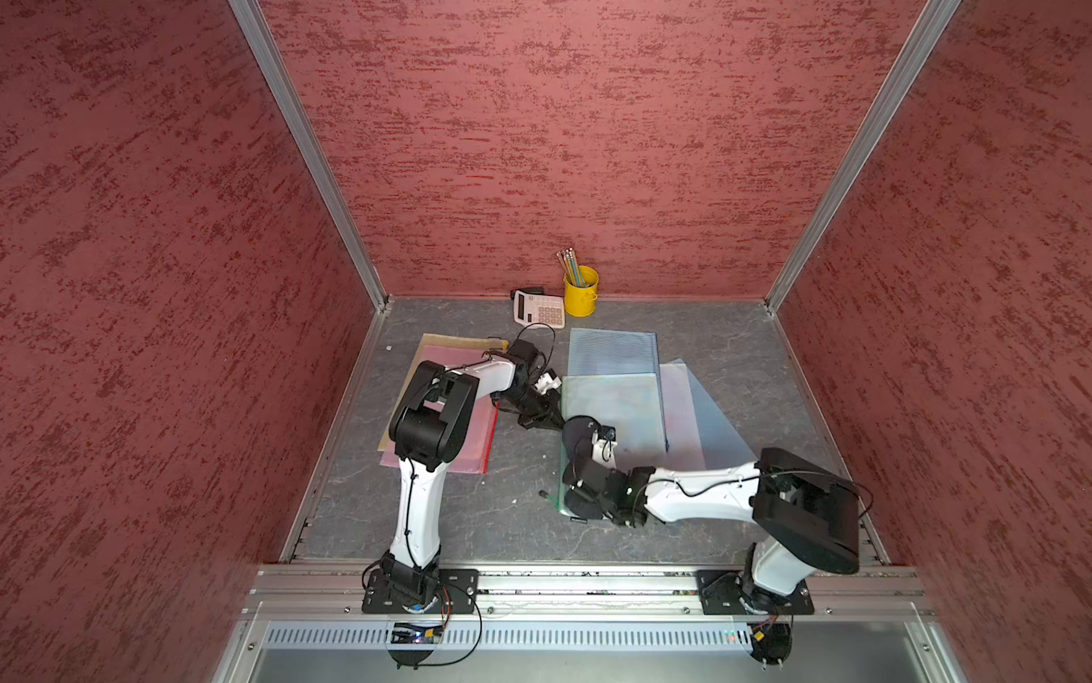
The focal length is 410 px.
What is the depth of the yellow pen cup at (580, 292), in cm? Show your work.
Endpoints: (580, 266), (580, 317)
True size ≈ 14.8 cm
Size in pixels = 317 - 266 = 51 px
Depth = focal length × true size / size in pixels = 410 × 14.8 / 51 = 119.0 cm
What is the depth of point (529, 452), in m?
0.93
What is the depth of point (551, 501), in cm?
86.1
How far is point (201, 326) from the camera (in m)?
0.64
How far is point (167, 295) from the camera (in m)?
0.59
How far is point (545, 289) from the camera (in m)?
1.24
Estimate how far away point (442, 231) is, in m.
1.08
